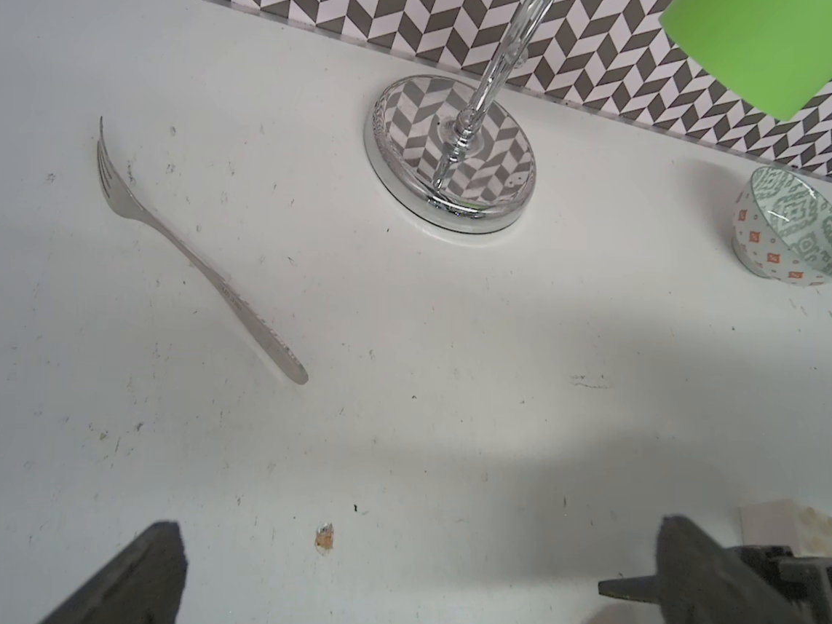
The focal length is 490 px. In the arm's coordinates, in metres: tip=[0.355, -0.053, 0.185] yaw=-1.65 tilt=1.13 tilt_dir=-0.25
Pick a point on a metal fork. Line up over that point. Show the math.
Metal fork: pixel (122, 200)
Going straight down, the gripper lands at: (274, 585)
Offset right in the image ≈ -0.113 m
Offset up in the image ≈ 0.176 m
Image right, in the arm's axes = (cos(yaw), sin(yaw)) = (cos(-1.65), sin(-1.65)) = (-0.079, -0.997)
Image up, in the arm's axes = (-sin(yaw), cos(yaw)) = (0.997, -0.079)
Move = offset right × image right + offset up × image up = -0.113 × (-0.079, -0.997) + 0.176 × (0.997, -0.079) = (0.184, 0.099) m
Target = tip + move = (0.355, -0.053) + (0.184, 0.099) = (0.539, 0.046) m
Length of the move = √(0.184² + 0.099²) = 0.209 m
Lined up before the move (within 0.02 m)? 0.209 ≥ 0.02, so no
